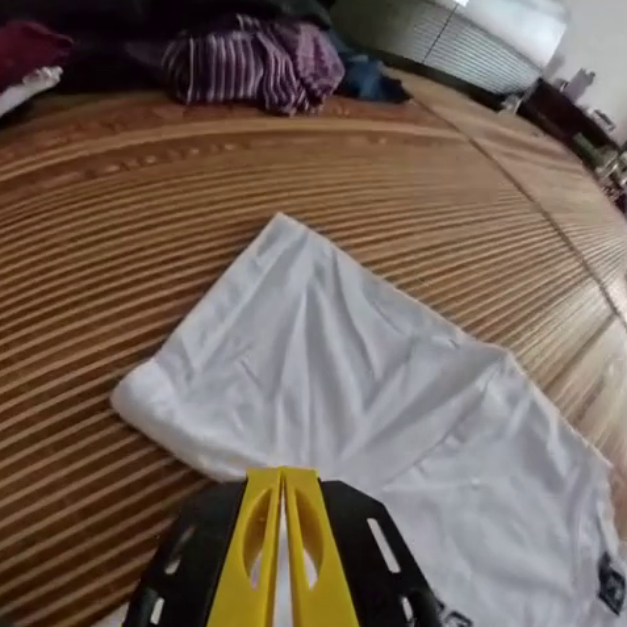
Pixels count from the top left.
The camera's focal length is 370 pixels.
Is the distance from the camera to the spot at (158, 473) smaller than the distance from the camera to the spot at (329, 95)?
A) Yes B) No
A)
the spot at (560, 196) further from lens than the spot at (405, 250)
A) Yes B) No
A)
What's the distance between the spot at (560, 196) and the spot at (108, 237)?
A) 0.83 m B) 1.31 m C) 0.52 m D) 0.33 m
B)
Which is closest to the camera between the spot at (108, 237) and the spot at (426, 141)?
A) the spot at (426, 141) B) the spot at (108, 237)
B)
